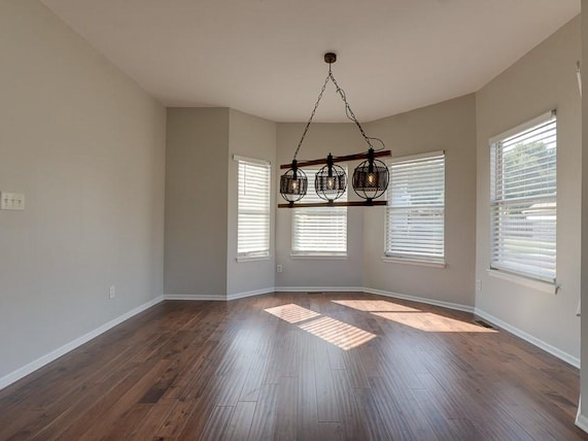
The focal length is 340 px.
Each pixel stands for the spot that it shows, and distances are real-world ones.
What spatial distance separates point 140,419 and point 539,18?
13.4 ft

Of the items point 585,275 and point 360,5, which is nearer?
point 585,275

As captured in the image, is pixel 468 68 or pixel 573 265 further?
pixel 468 68

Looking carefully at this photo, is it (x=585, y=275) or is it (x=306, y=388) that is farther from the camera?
(x=306, y=388)

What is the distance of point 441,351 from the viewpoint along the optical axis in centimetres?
297

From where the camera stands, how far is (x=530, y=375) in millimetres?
2522

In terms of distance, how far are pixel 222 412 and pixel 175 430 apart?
0.28m

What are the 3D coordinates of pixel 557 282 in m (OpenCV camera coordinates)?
(2.30, 0.54, 2.90)

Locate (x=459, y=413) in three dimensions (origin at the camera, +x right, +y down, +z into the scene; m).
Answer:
(1.00, 1.17, 2.02)

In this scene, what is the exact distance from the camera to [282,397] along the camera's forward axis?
87.1 inches

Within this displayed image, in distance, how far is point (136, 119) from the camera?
4.11 m

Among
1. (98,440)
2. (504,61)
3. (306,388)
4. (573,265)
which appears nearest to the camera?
(98,440)

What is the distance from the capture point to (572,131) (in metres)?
2.74

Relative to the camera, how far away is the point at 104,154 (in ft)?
11.5

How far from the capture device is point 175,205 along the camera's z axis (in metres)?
4.86

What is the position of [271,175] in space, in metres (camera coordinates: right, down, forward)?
(-0.36, -0.71, 5.37)

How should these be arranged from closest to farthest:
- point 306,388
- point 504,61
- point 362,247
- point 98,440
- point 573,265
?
point 98,440 < point 306,388 < point 573,265 < point 504,61 < point 362,247

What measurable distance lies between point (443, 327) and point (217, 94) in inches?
153

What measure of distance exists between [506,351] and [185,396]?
2714 mm

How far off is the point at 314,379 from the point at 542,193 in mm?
2671

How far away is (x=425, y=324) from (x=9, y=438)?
11.7ft

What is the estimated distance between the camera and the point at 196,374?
8.32 ft

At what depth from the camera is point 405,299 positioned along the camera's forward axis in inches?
194
